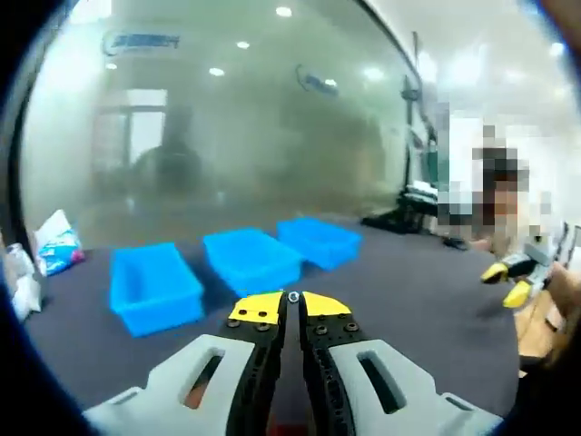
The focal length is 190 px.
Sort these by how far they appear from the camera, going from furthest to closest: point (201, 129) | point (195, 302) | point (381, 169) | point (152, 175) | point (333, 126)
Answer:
point (381, 169) > point (333, 126) > point (201, 129) > point (152, 175) > point (195, 302)

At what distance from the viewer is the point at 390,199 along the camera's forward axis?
1.233 metres

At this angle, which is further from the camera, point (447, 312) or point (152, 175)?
point (152, 175)

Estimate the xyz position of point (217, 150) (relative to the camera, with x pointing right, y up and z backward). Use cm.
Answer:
(-20.4, 15.5, -45.1)

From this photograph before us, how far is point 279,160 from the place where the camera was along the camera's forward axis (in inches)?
23.08

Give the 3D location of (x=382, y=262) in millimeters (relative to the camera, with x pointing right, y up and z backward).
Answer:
(193, -116, -393)

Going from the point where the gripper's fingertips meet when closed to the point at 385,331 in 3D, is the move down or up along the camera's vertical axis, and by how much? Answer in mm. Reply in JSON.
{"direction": "down", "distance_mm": 106}

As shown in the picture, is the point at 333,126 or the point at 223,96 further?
the point at 333,126

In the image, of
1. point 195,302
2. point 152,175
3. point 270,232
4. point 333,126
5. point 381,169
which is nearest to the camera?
point 195,302

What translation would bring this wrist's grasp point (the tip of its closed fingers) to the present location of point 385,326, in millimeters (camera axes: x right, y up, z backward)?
(121, -104, -79)

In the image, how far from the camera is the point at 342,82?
696 mm

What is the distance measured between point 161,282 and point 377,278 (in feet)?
1.220

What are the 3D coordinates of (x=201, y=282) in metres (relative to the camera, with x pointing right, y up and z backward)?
(-0.159, -0.120, -0.276)

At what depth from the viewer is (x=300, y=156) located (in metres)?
0.637

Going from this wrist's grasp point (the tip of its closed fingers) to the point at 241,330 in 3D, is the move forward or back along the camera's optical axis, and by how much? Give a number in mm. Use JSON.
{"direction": "back", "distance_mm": 59}

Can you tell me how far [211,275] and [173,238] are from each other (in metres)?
0.205

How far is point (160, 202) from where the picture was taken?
0.379m

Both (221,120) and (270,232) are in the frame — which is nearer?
(221,120)

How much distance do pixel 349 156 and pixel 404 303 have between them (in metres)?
0.697

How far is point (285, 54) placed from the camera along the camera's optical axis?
19.35 inches

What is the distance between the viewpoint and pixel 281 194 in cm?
62.1

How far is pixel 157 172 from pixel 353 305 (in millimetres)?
482

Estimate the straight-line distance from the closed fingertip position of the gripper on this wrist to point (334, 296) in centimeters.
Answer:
18.3

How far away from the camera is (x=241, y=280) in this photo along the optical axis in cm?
23.5

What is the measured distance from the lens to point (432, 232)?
607 millimetres

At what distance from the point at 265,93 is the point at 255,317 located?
58.1 cm

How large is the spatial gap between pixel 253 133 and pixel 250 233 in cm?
29.1
